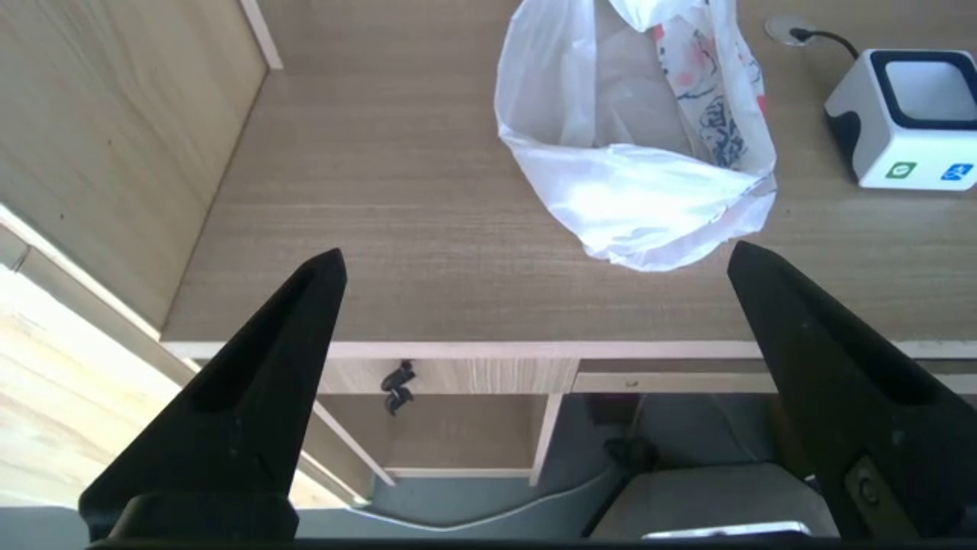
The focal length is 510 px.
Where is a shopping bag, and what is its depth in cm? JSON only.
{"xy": [641, 153], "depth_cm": 33.8}
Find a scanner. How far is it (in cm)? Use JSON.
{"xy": [904, 113], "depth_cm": 41.0}
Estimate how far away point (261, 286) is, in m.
0.38
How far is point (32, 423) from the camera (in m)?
0.47
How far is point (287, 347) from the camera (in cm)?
9.7
